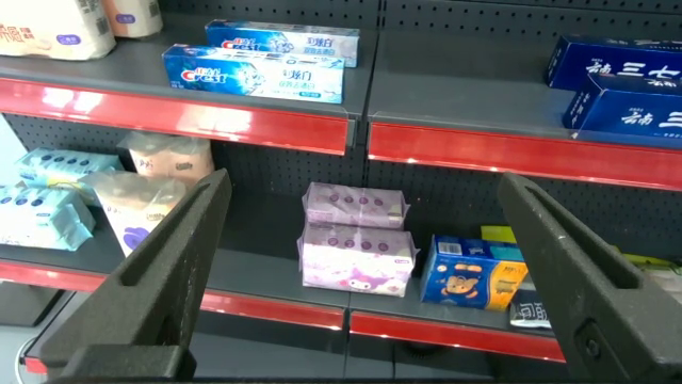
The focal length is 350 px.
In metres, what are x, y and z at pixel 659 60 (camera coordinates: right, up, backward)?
(0.378, 0.165, -0.401)

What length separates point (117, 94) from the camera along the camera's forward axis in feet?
1.27

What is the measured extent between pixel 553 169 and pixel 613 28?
1.136 feet

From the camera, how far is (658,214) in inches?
28.81

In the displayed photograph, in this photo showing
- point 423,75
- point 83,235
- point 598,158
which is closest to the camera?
point 598,158

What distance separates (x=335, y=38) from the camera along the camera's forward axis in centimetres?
44.4

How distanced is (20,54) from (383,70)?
47.0 centimetres

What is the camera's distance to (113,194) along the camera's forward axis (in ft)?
1.92

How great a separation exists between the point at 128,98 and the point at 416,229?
612 mm

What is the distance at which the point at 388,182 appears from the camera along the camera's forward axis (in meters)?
0.78

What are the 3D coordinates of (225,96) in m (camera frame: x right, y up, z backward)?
(-0.124, 0.115, -0.381)

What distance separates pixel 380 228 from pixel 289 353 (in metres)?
0.53

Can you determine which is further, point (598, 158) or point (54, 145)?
point (54, 145)

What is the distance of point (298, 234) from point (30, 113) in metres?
0.49

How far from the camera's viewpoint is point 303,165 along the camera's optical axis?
0.80 m

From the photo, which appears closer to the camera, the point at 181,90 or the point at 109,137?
the point at 181,90

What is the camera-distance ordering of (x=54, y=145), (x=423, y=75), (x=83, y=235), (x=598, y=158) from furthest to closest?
(x=54, y=145)
(x=83, y=235)
(x=423, y=75)
(x=598, y=158)

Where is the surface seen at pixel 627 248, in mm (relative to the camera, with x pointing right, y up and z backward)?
(662, -107, -782)

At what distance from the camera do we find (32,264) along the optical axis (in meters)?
0.70

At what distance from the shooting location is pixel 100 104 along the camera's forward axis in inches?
15.54

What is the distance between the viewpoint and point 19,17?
419 millimetres

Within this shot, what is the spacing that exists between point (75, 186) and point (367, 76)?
666 millimetres

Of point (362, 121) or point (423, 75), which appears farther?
point (423, 75)
